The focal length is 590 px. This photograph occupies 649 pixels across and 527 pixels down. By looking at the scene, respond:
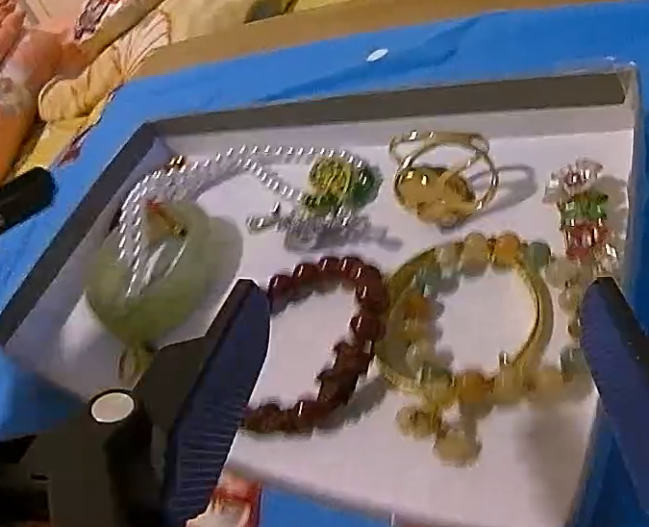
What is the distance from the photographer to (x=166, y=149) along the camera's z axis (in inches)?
14.56

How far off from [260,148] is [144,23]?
0.739 metres

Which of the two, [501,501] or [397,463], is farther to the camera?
[397,463]

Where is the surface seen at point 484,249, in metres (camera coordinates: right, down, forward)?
(0.056, -0.004, 0.203)

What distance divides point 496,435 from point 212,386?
0.350 feet

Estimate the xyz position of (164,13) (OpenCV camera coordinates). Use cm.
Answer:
(-27.3, -39.0, 88.3)

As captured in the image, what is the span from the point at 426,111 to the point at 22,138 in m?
1.129

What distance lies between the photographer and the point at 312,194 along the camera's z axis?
0.270 metres

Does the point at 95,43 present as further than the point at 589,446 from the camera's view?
Yes

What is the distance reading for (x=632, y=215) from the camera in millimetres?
156

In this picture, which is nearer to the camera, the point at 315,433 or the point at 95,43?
the point at 315,433

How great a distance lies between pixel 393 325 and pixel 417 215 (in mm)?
52

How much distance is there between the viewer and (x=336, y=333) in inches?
8.83

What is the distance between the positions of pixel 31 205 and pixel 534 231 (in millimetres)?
208

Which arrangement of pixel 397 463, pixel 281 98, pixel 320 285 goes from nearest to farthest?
pixel 397 463 → pixel 320 285 → pixel 281 98

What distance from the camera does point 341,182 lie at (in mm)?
268

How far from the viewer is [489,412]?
175mm

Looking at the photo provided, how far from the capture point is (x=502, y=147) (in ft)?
0.792

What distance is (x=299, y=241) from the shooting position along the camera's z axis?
0.264m

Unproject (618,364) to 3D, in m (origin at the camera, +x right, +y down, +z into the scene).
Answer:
(0.049, 0.019, 0.092)

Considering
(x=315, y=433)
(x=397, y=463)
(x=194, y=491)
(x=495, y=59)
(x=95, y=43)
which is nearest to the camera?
(x=194, y=491)

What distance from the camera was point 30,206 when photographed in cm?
23.6

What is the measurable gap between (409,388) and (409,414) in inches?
0.48
